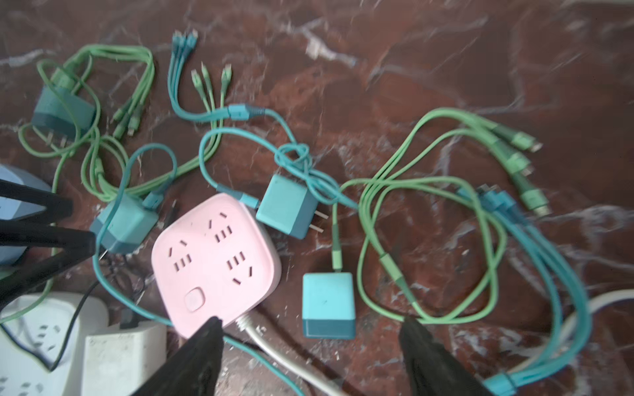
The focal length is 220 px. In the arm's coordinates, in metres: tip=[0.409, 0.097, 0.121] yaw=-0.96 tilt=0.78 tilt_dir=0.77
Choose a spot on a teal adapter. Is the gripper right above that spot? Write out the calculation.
Teal adapter: pixel (329, 318)
Spot straight below the gripper: (323, 301)
Gap right in the picture ≈ 0.004 m
Gap up in the picture ≈ -0.011 m
Picture right, in the arm's axes = (cos(yaw), sin(yaw)) = (cos(-0.96), sin(-0.96)) = (0.574, -0.819)
Picture up, in the arm's axes = (-sin(yaw), cos(yaw)) = (0.819, 0.574)
Move = gap right × picture right + gap up × picture up = 0.004 × (0.574, -0.819) + (-0.011) × (0.819, 0.574) = (-0.007, -0.010) m
Goal = tip + move = (0.409, 0.097) + (-0.007, -0.010) = (0.402, 0.087) m
Length of the move = √((-0.007)² + (-0.010)²) = 0.012 m
Lined up (within 0.02 m)? 0.012 < 0.02, so yes
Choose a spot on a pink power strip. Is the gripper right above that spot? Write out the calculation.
Pink power strip: pixel (216, 267)
Spot straight below the gripper: (323, 301)
Gap right in the picture ≈ -0.090 m
Gap up in the picture ≈ 0.025 m
Picture right, in the arm's axes = (cos(yaw), sin(yaw)) = (cos(-0.96), sin(-0.96)) = (0.574, -0.819)
Picture up, in the arm's axes = (-sin(yaw), cos(yaw)) = (0.819, 0.574)
Move = gap right × picture right + gap up × picture up = -0.090 × (0.574, -0.819) + 0.025 × (0.819, 0.574) = (-0.031, 0.088) m
Goal = tip + move = (0.409, 0.097) + (-0.031, 0.088) = (0.378, 0.185) m
Length of the move = √((-0.031)² + 0.088²) = 0.093 m
Lined up (within 0.02 m)? 0.093 ≥ 0.02, so no
